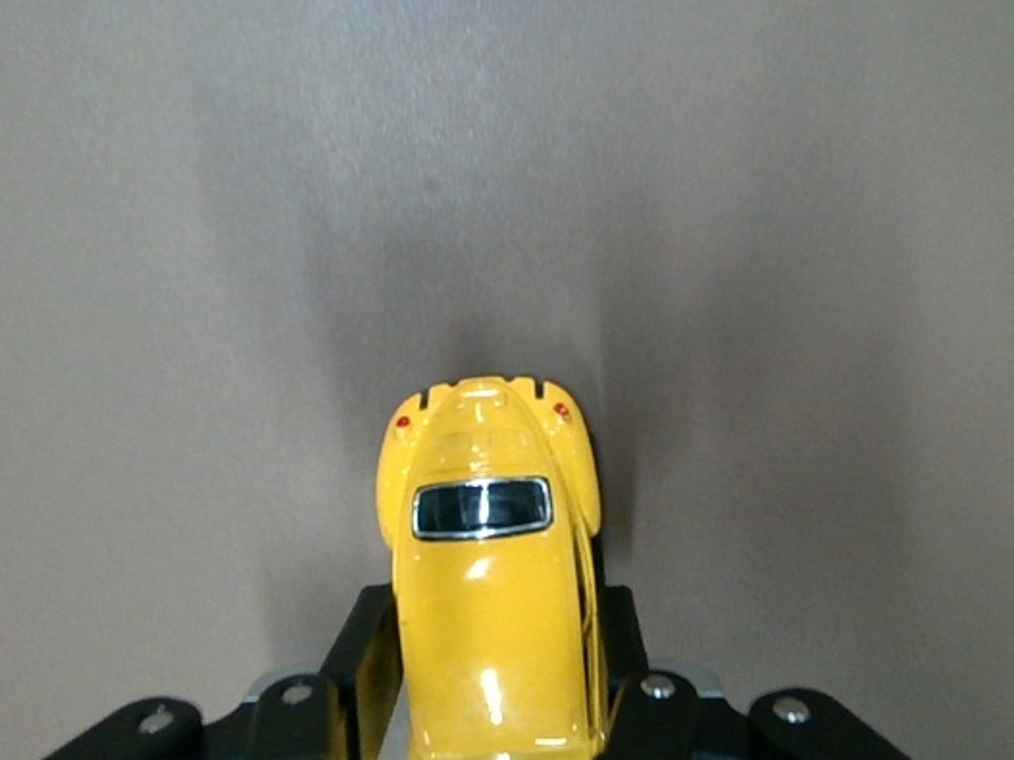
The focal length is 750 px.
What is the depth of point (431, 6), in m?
0.16
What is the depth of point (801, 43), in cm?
16.4
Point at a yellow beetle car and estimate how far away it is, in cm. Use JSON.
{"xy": [489, 508], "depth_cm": 14.6}
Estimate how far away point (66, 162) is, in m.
0.16
